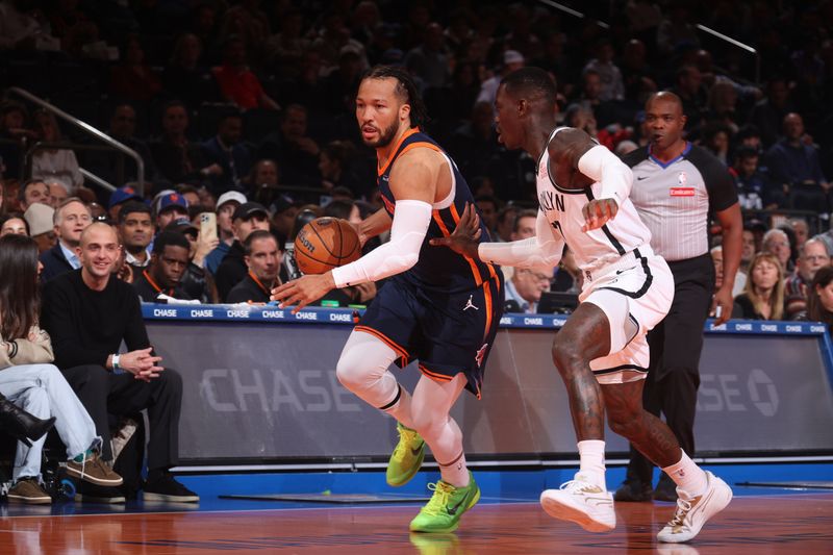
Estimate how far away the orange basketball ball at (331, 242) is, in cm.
1182.4
